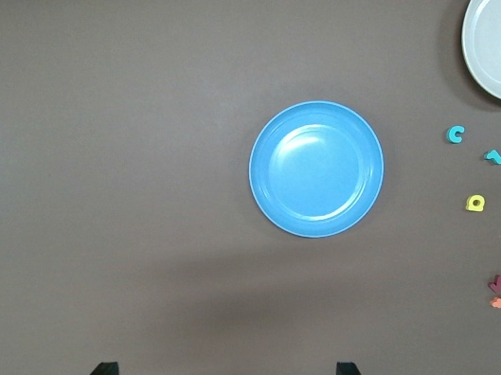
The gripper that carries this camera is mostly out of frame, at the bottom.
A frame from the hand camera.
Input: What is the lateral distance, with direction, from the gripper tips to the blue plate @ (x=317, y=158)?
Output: About 107 millimetres right.
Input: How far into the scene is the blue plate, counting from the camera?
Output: It's roughly 545 millimetres from the lens.
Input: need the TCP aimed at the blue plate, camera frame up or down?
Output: Up, toward the blue plate.
